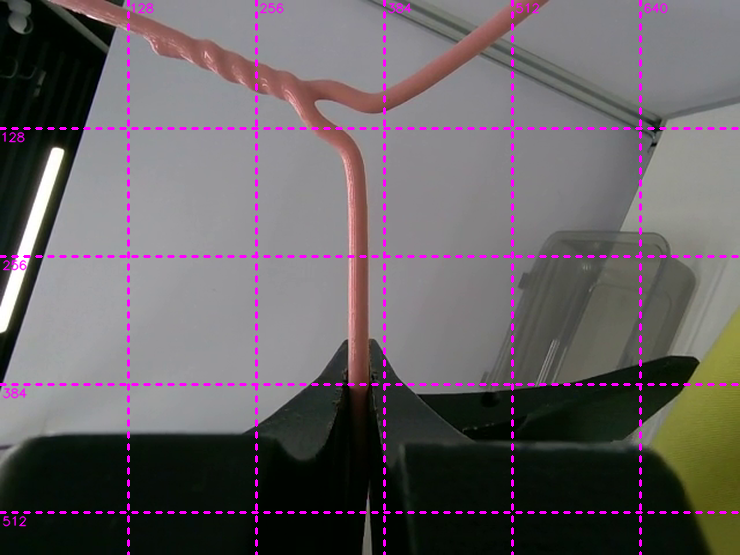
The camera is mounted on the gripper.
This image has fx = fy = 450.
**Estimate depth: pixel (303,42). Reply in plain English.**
Measured from the camera, pixel (303,42) is 76.6cm away.

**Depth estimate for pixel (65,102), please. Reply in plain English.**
From the look of it, pixel (65,102) is 248.3cm from the camera.

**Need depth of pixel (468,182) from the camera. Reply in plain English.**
Pixel (468,182) is at a depth of 84.1cm.

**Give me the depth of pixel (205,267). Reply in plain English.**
The camera depth at pixel (205,267) is 80.2cm.

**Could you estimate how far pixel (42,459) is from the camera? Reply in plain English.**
The picture puts pixel (42,459) at a depth of 3.2cm.

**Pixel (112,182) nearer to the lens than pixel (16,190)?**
yes

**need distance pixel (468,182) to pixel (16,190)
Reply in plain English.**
The 3D distance between pixel (468,182) and pixel (16,190) comes to 253.6cm.

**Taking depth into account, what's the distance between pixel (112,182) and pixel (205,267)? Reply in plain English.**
Pixel (112,182) and pixel (205,267) sit about 20.8cm from each other.

